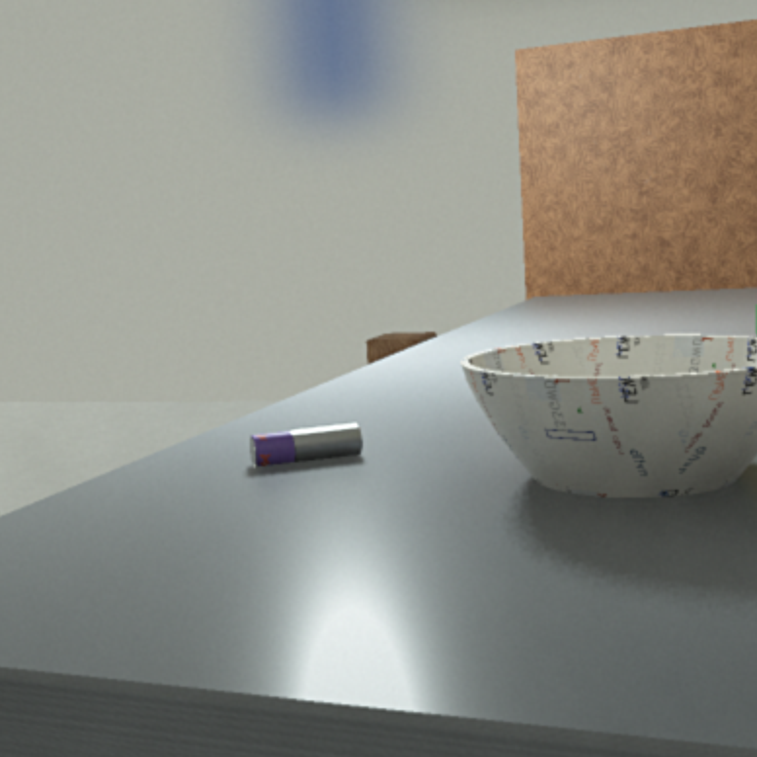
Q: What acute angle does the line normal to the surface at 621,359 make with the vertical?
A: 68 degrees
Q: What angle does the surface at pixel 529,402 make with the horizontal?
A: 68 degrees
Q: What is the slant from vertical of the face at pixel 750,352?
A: 17 degrees
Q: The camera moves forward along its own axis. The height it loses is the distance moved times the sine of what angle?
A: 8 degrees
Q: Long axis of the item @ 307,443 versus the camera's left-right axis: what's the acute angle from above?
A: 18 degrees
